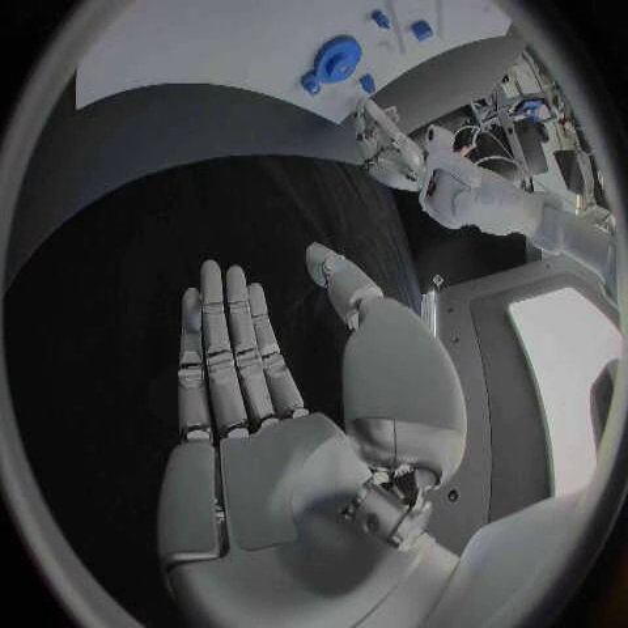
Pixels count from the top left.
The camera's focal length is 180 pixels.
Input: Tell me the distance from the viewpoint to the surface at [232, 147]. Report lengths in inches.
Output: 7.8 in
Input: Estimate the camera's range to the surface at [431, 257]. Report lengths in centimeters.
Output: 230.5 cm
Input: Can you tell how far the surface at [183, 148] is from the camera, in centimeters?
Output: 14.2 cm
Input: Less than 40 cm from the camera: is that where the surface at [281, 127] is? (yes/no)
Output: yes
